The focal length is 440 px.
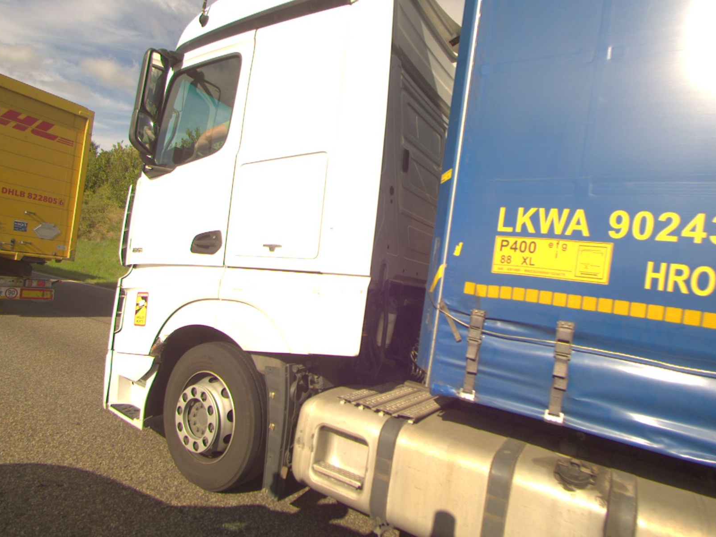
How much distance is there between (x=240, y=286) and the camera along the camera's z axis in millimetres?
2929

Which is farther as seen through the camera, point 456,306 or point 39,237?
point 39,237

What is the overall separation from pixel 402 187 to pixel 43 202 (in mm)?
8027

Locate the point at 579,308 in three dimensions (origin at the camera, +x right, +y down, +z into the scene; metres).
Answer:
(1.07, 0.18, 2.10)

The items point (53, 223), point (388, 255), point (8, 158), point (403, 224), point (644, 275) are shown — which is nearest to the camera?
point (644, 275)

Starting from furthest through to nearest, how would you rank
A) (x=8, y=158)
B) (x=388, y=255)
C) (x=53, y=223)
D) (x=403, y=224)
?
(x=53, y=223) > (x=8, y=158) > (x=403, y=224) > (x=388, y=255)

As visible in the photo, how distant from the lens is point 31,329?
7.29 m

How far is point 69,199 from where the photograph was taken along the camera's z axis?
8.60 meters

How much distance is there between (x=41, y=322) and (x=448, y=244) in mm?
8627

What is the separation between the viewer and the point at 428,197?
349cm

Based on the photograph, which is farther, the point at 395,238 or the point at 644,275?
the point at 395,238

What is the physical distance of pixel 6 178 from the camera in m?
7.74

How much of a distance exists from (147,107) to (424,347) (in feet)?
9.04

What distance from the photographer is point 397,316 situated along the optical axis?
2.80 metres

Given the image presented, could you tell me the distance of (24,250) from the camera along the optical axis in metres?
8.06

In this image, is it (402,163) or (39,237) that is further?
(39,237)

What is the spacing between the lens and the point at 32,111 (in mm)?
7959

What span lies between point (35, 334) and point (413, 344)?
616 cm

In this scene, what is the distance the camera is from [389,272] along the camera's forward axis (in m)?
2.86

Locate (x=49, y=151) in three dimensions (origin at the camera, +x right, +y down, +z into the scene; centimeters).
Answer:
(-565, -208, 824)

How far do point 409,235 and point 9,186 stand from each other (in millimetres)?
7976

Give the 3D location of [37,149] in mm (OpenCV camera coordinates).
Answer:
(-5754, -2050, 8069)

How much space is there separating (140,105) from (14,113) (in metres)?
6.55
